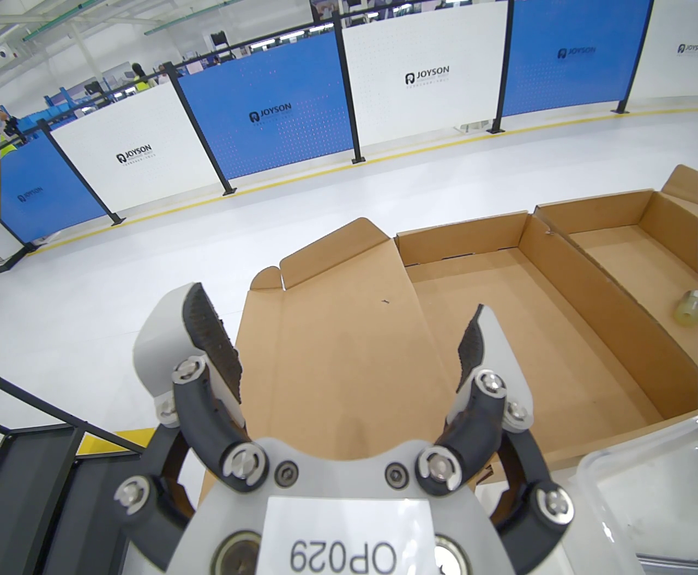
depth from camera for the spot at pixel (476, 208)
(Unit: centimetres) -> Estimated at 173.5 centimetres.
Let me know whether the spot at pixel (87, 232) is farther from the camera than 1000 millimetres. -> Yes.
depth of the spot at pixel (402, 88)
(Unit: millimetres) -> I'd say 2323 millimetres.
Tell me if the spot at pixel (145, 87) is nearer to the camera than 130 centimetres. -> No.
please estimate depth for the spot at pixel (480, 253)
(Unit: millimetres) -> It's 435 millimetres away.
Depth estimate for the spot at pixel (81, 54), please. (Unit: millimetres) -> The spot at pixel (81, 54) sits about 2941 millimetres away.
